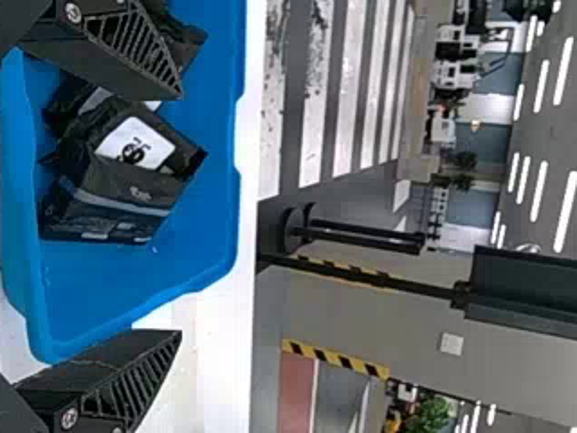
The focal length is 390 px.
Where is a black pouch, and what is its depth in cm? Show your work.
Position in the image: (128, 161)
Endpoints: (76, 238), (154, 115)
Size in the image = √((154 - 76)² + (238 - 115)²) = 146 px
Real size ≈ 12.2 cm
Depth = focal length · real size / size in the image = 390 · 12.2 / 146 = 32.6 cm
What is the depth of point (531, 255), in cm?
162.9
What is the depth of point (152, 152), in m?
0.359
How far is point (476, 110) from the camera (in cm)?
1074.6
